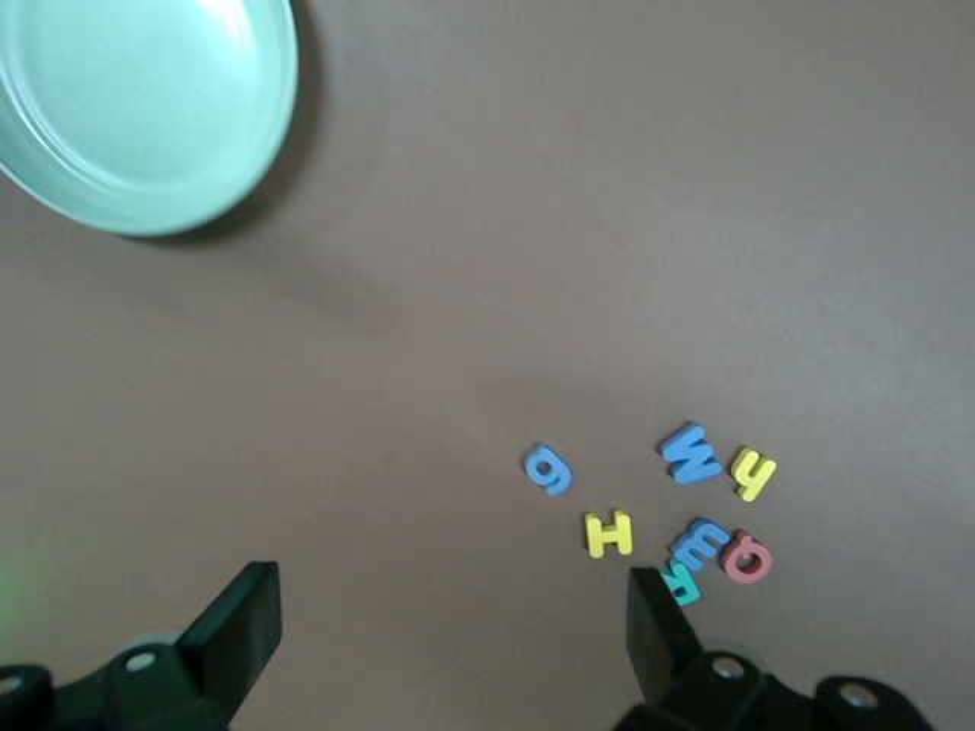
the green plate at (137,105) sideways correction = 20 cm left
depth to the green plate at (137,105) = 34 cm
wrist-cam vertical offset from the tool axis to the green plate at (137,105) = 20 cm up
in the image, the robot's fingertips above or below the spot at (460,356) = below
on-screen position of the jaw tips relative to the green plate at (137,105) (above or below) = below
